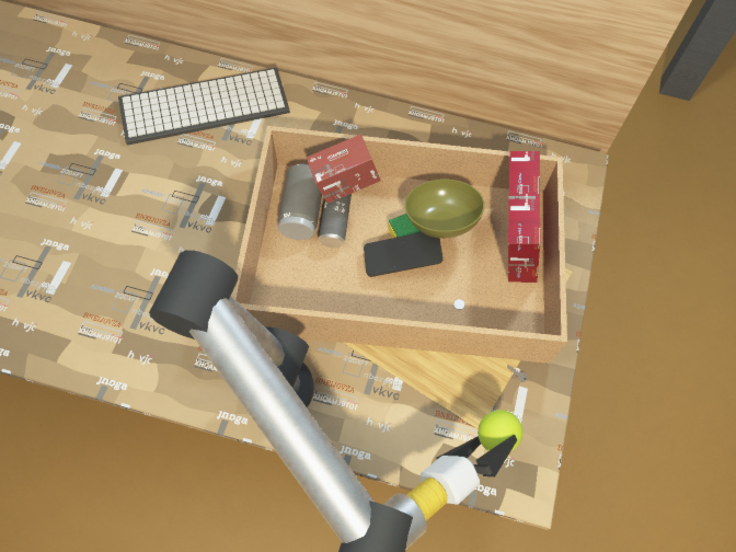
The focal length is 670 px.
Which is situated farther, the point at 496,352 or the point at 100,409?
the point at 100,409

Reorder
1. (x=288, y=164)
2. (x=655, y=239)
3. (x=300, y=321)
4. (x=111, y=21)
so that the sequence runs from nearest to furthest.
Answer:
(x=300, y=321)
(x=288, y=164)
(x=111, y=21)
(x=655, y=239)

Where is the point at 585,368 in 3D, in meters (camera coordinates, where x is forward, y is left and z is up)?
(2.180, -0.720, -0.307)

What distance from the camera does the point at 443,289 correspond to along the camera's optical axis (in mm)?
1334

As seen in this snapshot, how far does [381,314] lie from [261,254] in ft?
0.902

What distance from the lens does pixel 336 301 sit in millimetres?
1319

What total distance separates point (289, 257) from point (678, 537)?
4.871 feet

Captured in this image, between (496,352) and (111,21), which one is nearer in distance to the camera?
(496,352)

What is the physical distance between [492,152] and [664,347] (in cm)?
125.6

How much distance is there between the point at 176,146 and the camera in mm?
1477

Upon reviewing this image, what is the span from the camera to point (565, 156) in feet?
4.877

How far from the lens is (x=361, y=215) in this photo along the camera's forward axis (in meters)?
1.406

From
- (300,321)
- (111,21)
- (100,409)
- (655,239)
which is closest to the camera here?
(300,321)

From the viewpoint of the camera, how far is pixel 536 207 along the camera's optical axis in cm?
122.5

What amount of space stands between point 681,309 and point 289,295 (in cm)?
157.4

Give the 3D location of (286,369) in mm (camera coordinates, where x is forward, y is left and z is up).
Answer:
(1072, 130, -149)

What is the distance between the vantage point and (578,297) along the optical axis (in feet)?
4.377

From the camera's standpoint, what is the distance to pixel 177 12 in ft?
5.241

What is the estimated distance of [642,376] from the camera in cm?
217.1

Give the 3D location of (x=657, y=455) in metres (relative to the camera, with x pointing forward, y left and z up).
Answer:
(2.059, -0.912, -0.564)

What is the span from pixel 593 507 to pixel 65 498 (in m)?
1.559

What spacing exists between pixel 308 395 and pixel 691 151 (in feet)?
6.805

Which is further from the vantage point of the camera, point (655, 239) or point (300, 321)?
point (655, 239)
